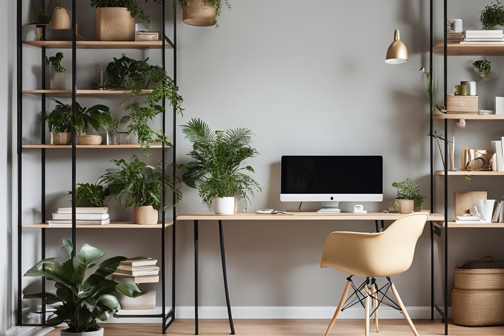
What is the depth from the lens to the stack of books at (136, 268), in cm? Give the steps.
Edge pixels: (113, 273), (159, 273)
Real span across the view ≈ 32.9 cm
Apparent span = 159 - 113 = 46 px
Focal length ≈ 530 px
Depth = focal length × real span / apparent span = 530 × 32.9 / 46 = 379.1 cm
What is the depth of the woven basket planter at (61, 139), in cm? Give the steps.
Edge pixels: (51, 138), (71, 138)
Real span across the view ≈ 14.5 cm
Apparent span = 71 - 51 = 20 px
Depth = focal length × real span / apparent span = 530 × 14.5 / 20 = 384.2 cm
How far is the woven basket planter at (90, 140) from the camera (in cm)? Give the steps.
Edge pixels: (76, 140), (102, 140)
Real span across the view ≈ 18.3 cm
Apparent span = 102 - 76 = 26 px
Depth = focal length × real span / apparent span = 530 × 18.3 / 26 = 373.0 cm
